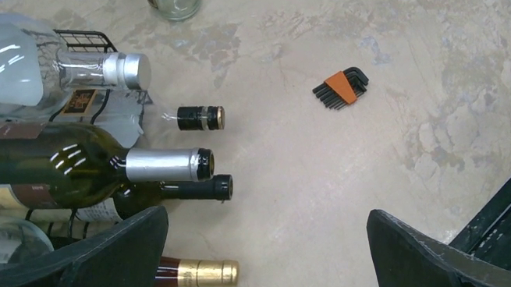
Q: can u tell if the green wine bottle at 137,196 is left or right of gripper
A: Left
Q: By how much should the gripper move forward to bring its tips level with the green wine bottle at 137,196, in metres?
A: About 0.127 m
